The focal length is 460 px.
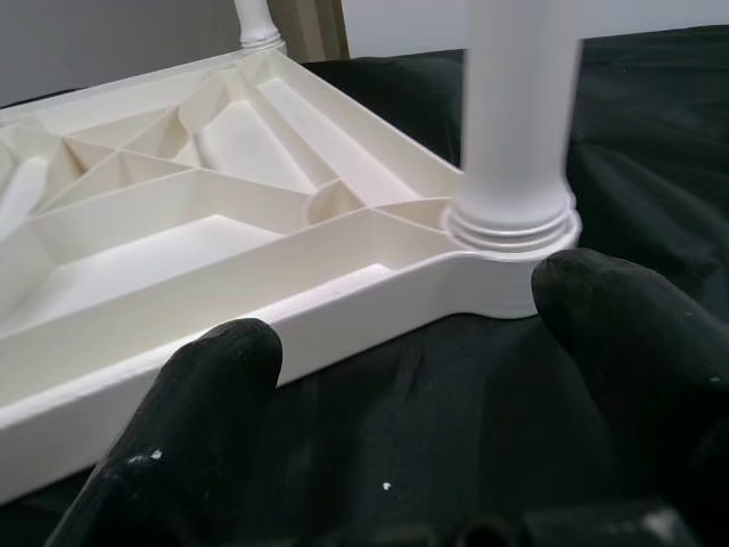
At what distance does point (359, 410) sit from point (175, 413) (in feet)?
0.309

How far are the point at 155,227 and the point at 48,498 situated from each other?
13.6 centimetres

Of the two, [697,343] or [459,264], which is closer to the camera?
[697,343]

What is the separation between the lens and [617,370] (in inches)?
2.83

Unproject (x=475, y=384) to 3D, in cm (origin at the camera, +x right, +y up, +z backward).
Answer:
(3.7, -3.8, -15.3)

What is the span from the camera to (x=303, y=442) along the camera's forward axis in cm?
14.6

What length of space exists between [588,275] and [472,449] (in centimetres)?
7.7

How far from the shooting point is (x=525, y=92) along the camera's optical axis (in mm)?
128

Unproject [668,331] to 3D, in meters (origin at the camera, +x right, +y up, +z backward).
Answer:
(0.043, -0.009, -0.065)

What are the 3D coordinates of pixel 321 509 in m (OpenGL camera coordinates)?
(-0.012, -0.068, -0.129)

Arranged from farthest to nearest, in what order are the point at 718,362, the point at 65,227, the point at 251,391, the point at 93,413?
the point at 65,227
the point at 93,413
the point at 251,391
the point at 718,362

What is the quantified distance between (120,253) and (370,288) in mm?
146

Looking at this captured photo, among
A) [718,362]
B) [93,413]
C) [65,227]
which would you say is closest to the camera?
[718,362]

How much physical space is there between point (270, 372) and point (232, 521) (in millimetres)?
29

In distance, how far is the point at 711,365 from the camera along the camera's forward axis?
5.9 cm

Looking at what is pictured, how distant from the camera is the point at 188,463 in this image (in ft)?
0.206

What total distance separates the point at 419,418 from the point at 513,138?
9.2 cm

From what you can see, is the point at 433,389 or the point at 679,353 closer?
the point at 679,353

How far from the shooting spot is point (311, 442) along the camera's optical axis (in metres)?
0.145

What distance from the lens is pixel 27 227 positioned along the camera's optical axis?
0.693ft

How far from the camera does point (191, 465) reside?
0.207 feet

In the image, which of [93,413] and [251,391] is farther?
[93,413]

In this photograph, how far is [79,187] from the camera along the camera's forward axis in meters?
0.249
